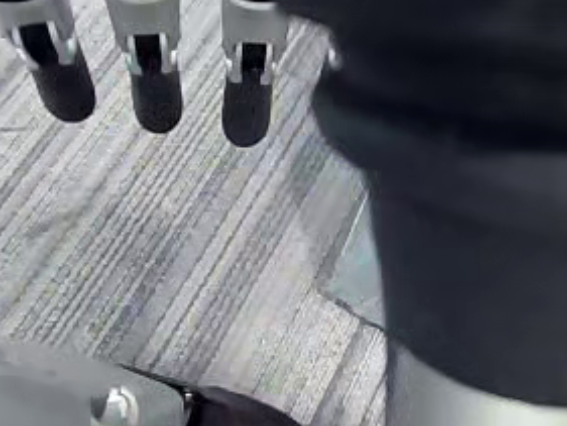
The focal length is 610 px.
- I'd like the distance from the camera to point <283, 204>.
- The camera is 58.7 centimetres from point <283, 204>.
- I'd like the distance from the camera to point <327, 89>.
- The camera is 7.6 centimetres from point <327, 89>.
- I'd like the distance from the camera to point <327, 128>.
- The camera is 7.8 centimetres from point <327, 128>.
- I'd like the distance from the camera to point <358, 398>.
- The camera is 54.0 centimetres from point <358, 398>.
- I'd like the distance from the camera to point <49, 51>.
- The camera is 16.2 centimetres from point <49, 51>.
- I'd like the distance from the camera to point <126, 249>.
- The camera is 54.3 centimetres from point <126, 249>.
